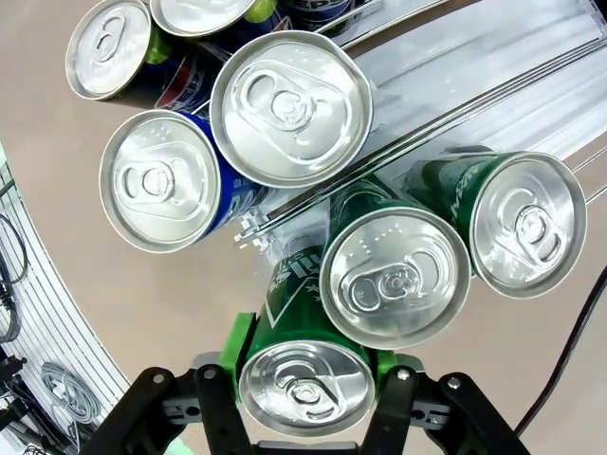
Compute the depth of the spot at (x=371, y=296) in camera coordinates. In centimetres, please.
roughly 11.0 centimetres
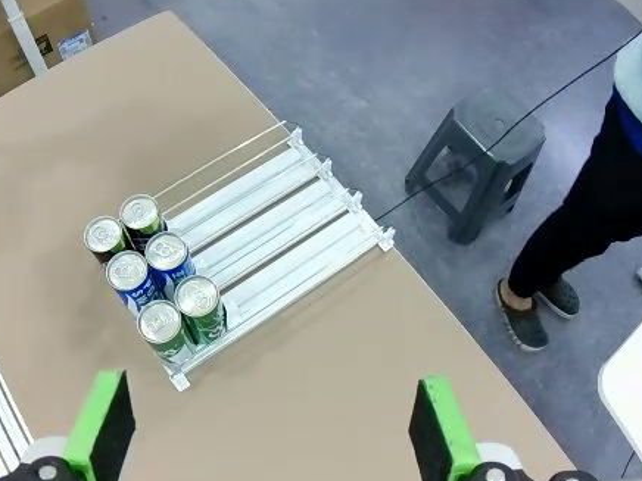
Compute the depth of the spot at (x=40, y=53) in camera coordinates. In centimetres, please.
roughly 187.7 centimetres
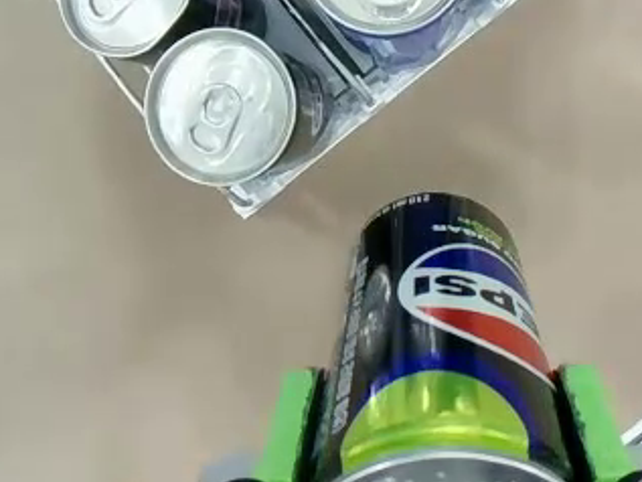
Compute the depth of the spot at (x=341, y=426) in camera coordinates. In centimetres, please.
roughly 12.2 centimetres
